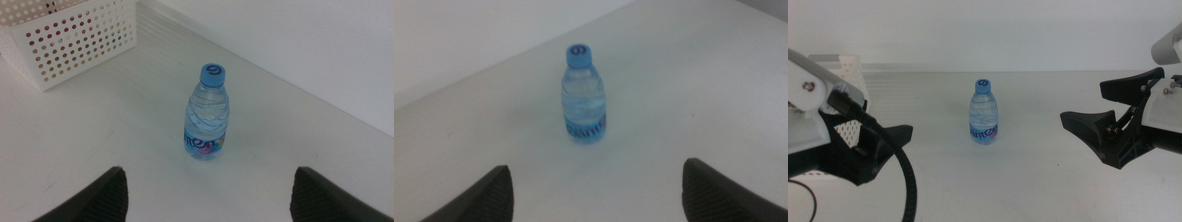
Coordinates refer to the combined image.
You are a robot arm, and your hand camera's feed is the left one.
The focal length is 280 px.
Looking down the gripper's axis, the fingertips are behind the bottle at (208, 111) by 23.8cm.
